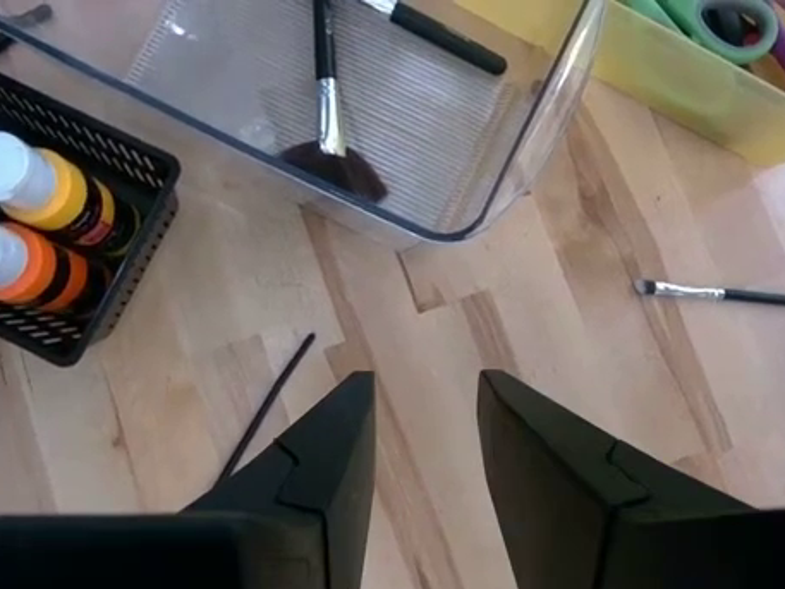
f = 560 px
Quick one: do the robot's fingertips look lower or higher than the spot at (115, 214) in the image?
In the image, the robot's fingertips appear lower than the spot at (115, 214).
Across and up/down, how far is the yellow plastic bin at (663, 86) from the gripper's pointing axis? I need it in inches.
It's 5.7 inches right and 2.4 inches up in the gripper's frame.
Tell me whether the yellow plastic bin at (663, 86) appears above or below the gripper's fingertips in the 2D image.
The yellow plastic bin at (663, 86) appears above the gripper's fingertips in the 2D image.
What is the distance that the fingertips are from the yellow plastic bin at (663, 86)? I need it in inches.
Looks like 11.3 inches.
